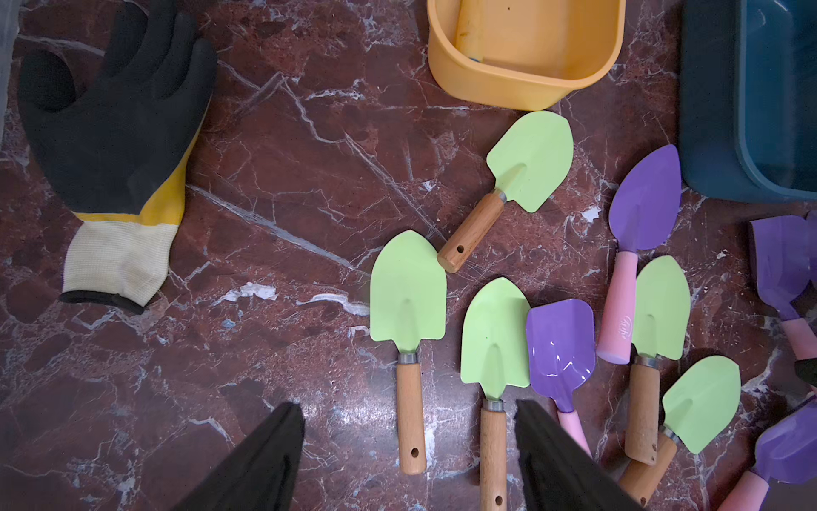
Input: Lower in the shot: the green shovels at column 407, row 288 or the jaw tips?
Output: the jaw tips
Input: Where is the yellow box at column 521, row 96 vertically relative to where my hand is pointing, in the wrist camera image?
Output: up by 91mm
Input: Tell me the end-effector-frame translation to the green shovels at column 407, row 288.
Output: right by 1mm, down by 61mm and forward by 166mm
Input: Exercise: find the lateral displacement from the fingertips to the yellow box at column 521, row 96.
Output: right by 102mm
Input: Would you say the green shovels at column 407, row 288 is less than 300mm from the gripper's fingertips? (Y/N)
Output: Y
